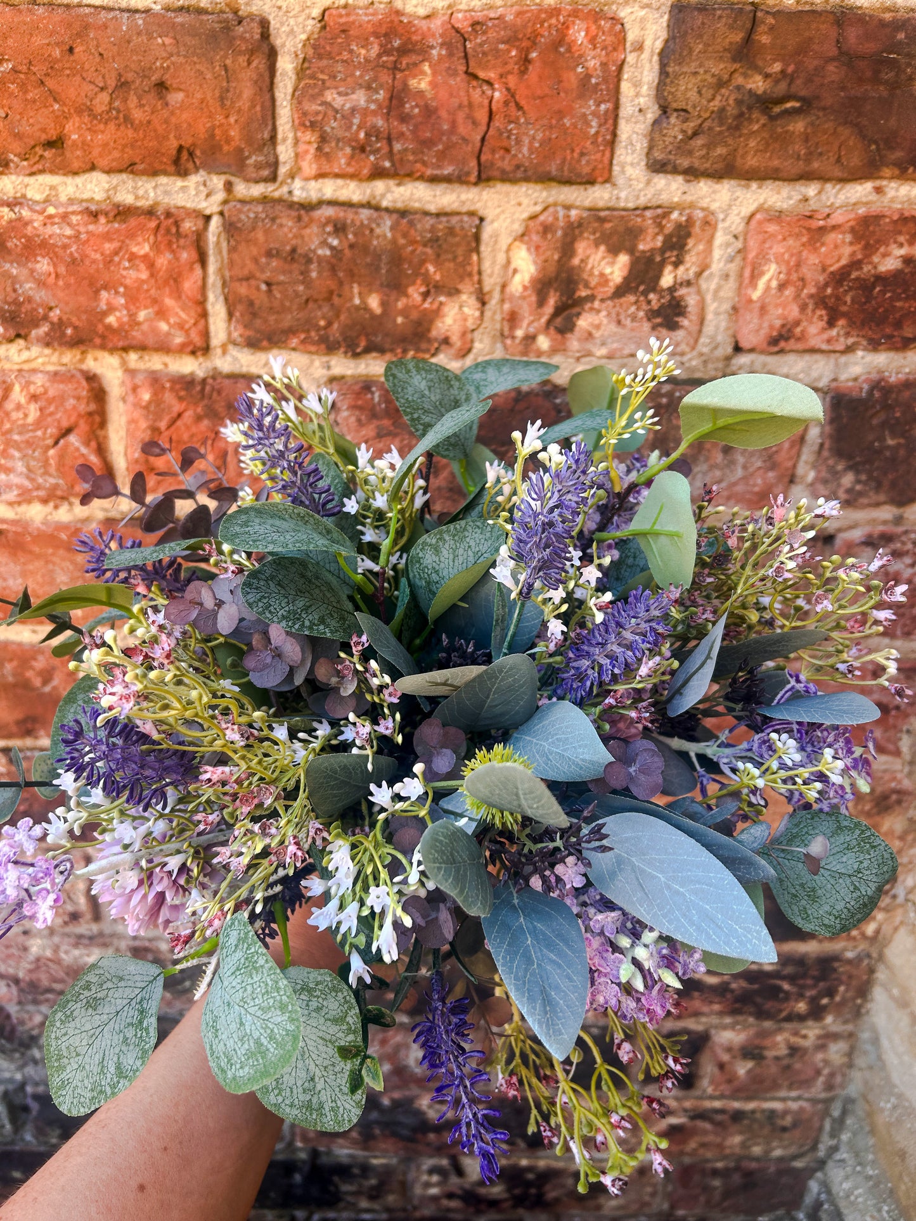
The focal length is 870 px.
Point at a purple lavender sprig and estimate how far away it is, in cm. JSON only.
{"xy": [459, 1076], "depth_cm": 35.4}
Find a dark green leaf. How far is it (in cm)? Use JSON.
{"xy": [834, 875], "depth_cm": 38.4}
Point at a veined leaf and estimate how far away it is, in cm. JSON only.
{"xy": [541, 964], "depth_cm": 33.3}
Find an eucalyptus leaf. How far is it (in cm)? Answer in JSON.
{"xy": [679, 886], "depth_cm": 32.2}
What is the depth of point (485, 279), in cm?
54.0
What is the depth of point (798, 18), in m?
0.492
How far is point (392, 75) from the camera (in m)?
0.502
